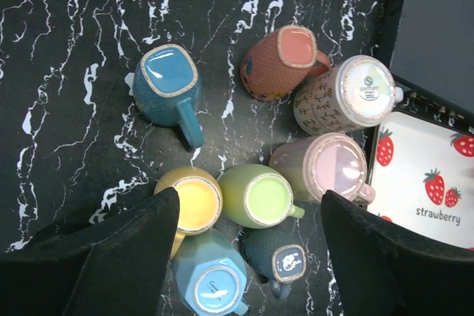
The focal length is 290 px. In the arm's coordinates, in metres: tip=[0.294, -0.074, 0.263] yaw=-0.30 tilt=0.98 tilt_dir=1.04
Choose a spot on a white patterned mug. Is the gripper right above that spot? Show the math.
White patterned mug: pixel (345, 92)
Spot straight below the gripper: (204, 187)
Gap right in the picture ~ 0.155 m
Gap up in the picture ~ 0.107 m
Picture right, in the arm's axes = (cos(yaw), sin(yaw)) = (cos(-0.30), sin(-0.30)) = (0.955, -0.296)
Picture up, in the arm's axes = (-sin(yaw), cos(yaw)) = (0.296, 0.955)
Move = gap right * picture right + gap up * picture up = 0.155 * (0.955, -0.296) + 0.107 * (0.296, 0.955) = (0.180, 0.056) m
Goal = tip + move = (0.294, -0.074) + (0.180, 0.056) = (0.474, -0.018) m
Distance to move = sqrt(0.180**2 + 0.056**2) = 0.189 m
Lined up (within 0.02 m)? 0.189 >= 0.02, so no
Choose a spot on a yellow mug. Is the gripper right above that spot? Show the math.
Yellow mug: pixel (190, 201)
Spot straight below the gripper: (204, 187)
Gap right in the picture ~ -0.015 m
Gap up in the picture ~ -0.014 m
Picture right, in the arm's axes = (cos(yaw), sin(yaw)) = (cos(-0.30), sin(-0.30)) = (0.955, -0.296)
Picture up, in the arm's axes = (-sin(yaw), cos(yaw)) = (0.296, 0.955)
Move = gap right * picture right + gap up * picture up = -0.015 * (0.955, -0.296) + (-0.014) * (0.296, 0.955) = (-0.018, -0.009) m
Goal = tip + move = (0.294, -0.074) + (-0.018, -0.009) = (0.276, -0.083) m
Distance to move = sqrt((-0.018)**2 + (-0.009)**2) = 0.02012 m
Lined up (within 0.02 m)? 0.02012 >= 0.02, so no
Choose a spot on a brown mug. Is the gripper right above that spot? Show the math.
Brown mug: pixel (280, 59)
Spot straight below the gripper: (204, 187)
Gap right in the picture ~ 0.082 m
Gap up in the picture ~ 0.142 m
Picture right, in the arm's axes = (cos(yaw), sin(yaw)) = (cos(-0.30), sin(-0.30)) = (0.955, -0.296)
Picture up, in the arm's axes = (-sin(yaw), cos(yaw)) = (0.296, 0.955)
Move = gap right * picture right + gap up * picture up = 0.082 * (0.955, -0.296) + 0.142 * (0.296, 0.955) = (0.120, 0.111) m
Goal = tip + move = (0.294, -0.074) + (0.120, 0.111) = (0.414, 0.037) m
Distance to move = sqrt(0.120**2 + 0.111**2) = 0.163 m
Lined up (within 0.02 m)? 0.163 >= 0.02, so no
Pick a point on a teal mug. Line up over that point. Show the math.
Teal mug: pixel (166, 82)
Spot straight below the gripper: (204, 187)
Gap right in the picture ~ -0.039 m
Gap up in the picture ~ 0.102 m
Picture right, in the arm's axes = (cos(yaw), sin(yaw)) = (cos(-0.30), sin(-0.30)) = (0.955, -0.296)
Picture up, in the arm's axes = (-sin(yaw), cos(yaw)) = (0.296, 0.955)
Move = gap right * picture right + gap up * picture up = -0.039 * (0.955, -0.296) + 0.102 * (0.296, 0.955) = (-0.007, 0.109) m
Goal = tip + move = (0.294, -0.074) + (-0.007, 0.109) = (0.287, 0.035) m
Distance to move = sqrt((-0.007)**2 + 0.109**2) = 0.109 m
Lined up to begin with (within 0.02 m)? 0.109 >= 0.02, so no
